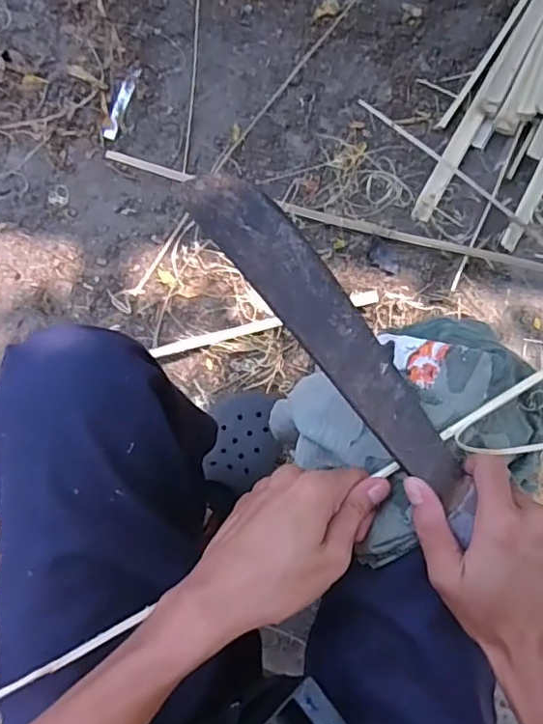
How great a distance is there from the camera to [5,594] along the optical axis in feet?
1.391

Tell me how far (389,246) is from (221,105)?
40.3 cm

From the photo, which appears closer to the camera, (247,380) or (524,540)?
(524,540)

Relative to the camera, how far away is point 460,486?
1.258 feet

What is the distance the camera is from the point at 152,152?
1.068m

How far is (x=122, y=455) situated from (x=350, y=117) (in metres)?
0.853

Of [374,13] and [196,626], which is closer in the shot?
[196,626]

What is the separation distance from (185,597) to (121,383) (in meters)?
0.148

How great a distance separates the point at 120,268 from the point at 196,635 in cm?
78.1

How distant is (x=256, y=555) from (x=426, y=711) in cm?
19.5

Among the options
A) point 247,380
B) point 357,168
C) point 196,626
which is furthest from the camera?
point 357,168

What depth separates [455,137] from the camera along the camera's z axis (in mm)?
1014

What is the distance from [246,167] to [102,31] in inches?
15.65

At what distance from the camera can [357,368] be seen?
36.7cm

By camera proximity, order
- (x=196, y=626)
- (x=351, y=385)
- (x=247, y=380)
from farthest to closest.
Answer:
(x=247, y=380), (x=351, y=385), (x=196, y=626)

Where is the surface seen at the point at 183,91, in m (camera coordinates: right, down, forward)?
(-0.156, -0.491, 1.092)

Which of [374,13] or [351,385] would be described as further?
[374,13]

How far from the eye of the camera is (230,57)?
110.4cm

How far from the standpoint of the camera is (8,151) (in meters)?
1.100

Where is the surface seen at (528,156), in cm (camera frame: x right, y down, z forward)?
(43.9, -35.0, 96.9)

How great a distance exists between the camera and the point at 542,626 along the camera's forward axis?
34.4 centimetres

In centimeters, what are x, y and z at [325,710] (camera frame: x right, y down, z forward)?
(3.9, 24.5, 40.8)

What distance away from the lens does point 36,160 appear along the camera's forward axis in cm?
109.1
